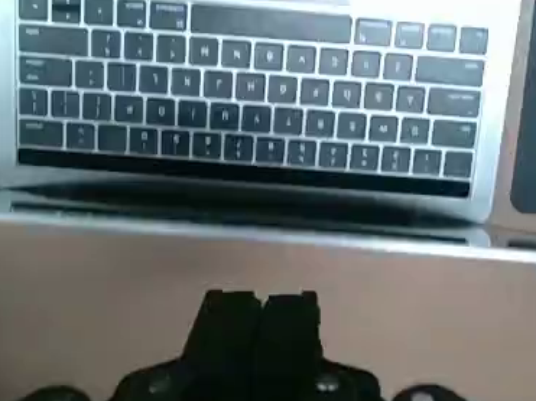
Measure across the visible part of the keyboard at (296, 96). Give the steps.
True size ≈ 27.6 cm
Edges: (18, 74), (480, 111)
Apparent size = √((480 - 18)² + (111 - 74)²) = 463 px
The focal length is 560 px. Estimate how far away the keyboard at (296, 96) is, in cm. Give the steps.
Distance = focal length × true size / apparent size = 560 × 27.6 / 463 = 33.4 cm
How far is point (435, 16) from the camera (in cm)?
32.5
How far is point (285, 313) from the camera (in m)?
0.132
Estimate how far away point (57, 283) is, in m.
0.357
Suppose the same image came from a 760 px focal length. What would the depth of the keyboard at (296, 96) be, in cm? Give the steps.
Distance = focal length × true size / apparent size = 760 × 27.6 / 463 = 45.3 cm
